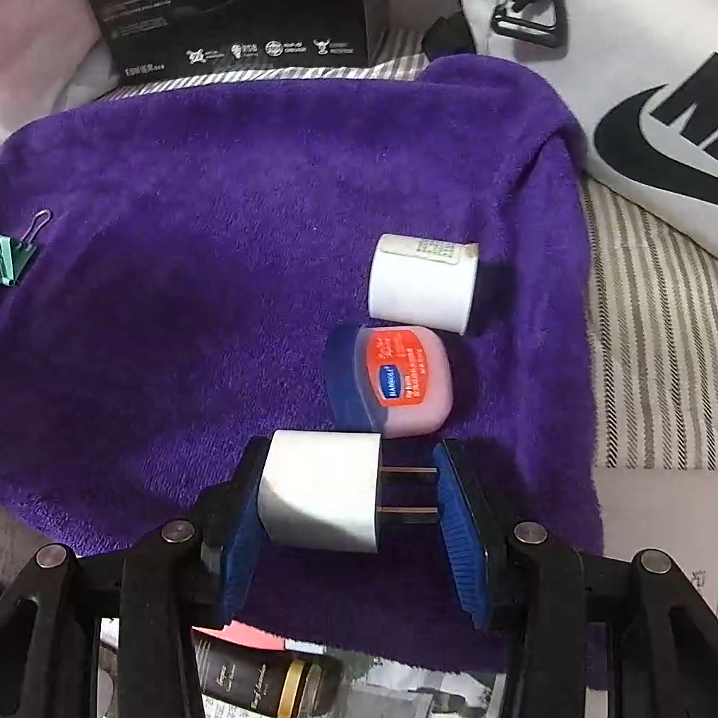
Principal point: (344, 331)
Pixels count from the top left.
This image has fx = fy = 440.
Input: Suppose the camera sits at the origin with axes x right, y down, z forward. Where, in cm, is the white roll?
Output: 2.1, -1.7, 12.8
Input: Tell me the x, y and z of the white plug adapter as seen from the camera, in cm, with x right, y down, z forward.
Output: -0.8, 3.8, 9.9
